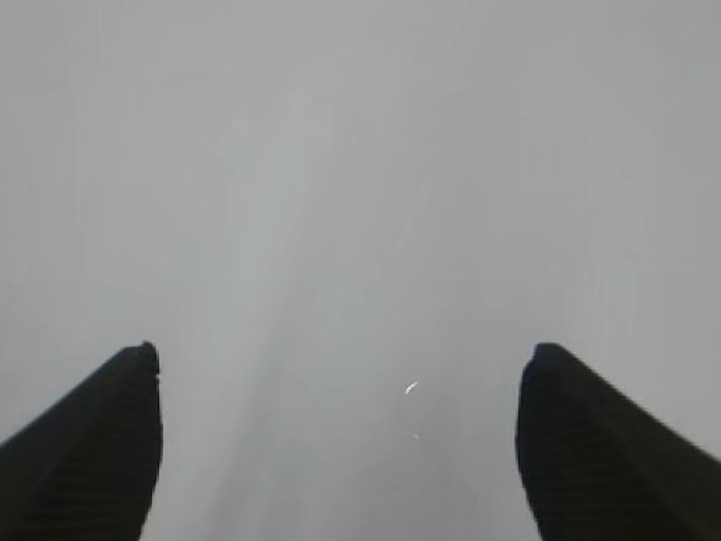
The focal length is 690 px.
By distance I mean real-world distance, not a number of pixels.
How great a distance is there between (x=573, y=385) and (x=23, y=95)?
366mm

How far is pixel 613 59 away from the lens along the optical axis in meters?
0.396

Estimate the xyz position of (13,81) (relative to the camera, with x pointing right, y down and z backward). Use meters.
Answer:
(-0.193, -0.105, -0.376)

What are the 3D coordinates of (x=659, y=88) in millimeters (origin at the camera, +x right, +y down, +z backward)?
(168, -103, -390)

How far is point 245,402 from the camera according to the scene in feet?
1.044

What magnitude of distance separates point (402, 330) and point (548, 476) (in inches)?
8.93

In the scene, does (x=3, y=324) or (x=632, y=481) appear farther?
(x=3, y=324)

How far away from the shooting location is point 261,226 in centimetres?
35.0

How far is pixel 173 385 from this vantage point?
0.320 m

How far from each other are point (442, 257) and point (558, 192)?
0.239ft

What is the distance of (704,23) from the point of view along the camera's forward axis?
0.408 meters

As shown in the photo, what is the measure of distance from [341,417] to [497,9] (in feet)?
0.841

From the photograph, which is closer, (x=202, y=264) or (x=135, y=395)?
(x=135, y=395)

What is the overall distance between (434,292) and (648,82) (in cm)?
18.0

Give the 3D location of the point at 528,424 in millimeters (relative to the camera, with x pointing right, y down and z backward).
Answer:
(27, 25, -114)

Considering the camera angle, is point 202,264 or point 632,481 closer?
point 632,481

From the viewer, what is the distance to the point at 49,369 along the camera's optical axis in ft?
1.050

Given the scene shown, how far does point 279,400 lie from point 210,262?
0.077 m

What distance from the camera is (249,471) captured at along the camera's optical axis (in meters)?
0.308

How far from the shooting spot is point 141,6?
398mm

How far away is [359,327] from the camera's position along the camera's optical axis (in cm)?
33.3
